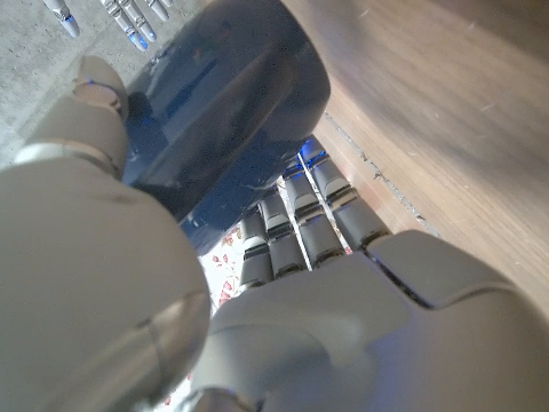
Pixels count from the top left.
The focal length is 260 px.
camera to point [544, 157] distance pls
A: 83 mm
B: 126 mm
A: 83 mm
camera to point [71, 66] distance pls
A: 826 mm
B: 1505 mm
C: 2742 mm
A: 826 mm
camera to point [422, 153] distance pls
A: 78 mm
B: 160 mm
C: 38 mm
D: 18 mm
B: 160 mm
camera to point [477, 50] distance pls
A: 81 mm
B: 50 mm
A: 81 mm
